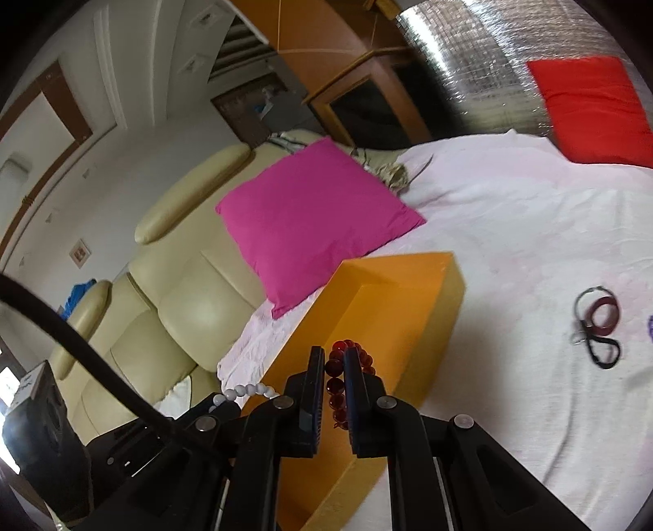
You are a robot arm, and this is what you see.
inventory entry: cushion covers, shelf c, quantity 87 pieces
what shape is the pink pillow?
roughly square
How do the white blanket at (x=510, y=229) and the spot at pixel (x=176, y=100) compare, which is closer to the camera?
white blanket at (x=510, y=229)
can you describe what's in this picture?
a black gripper holds dark red beads over an open yellow box on a white cloth, with a pink pillow, a red pillow and a cream sofa nearby.
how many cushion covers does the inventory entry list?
87 pieces
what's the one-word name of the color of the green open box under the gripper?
yellow
